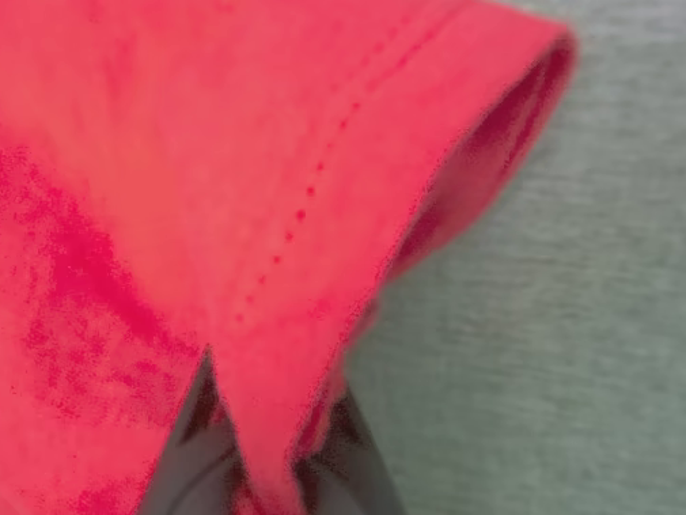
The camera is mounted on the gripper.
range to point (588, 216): 11 centimetres
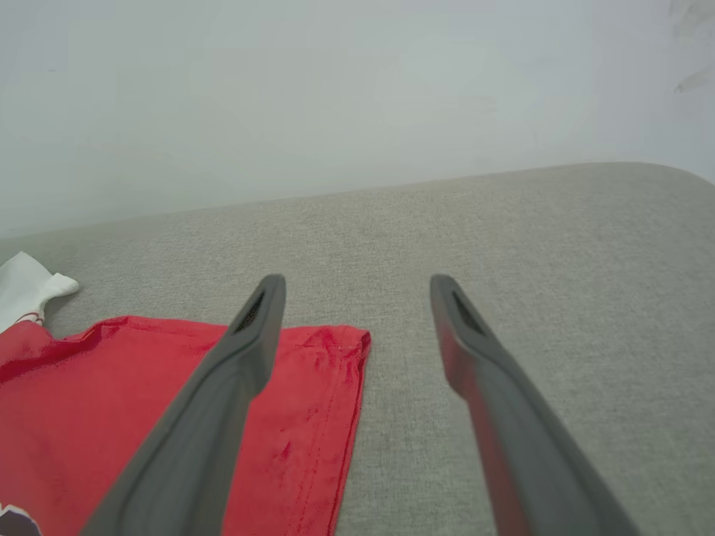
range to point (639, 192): 33 centimetres
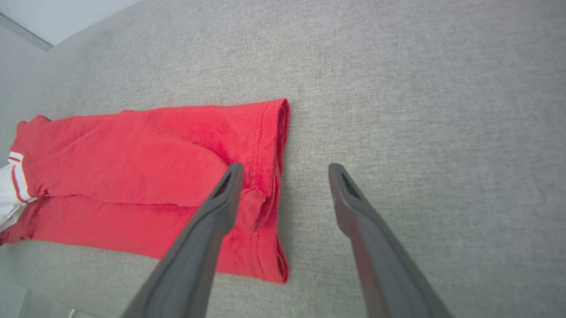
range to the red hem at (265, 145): 15 centimetres
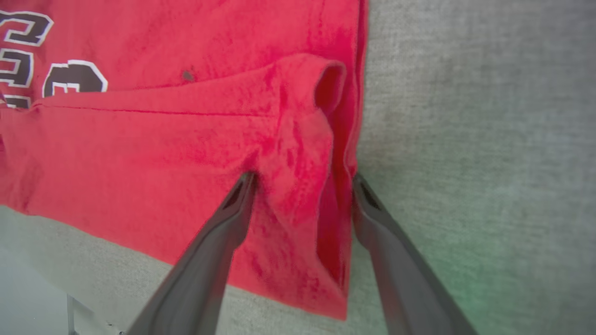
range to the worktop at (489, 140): 7 centimetres
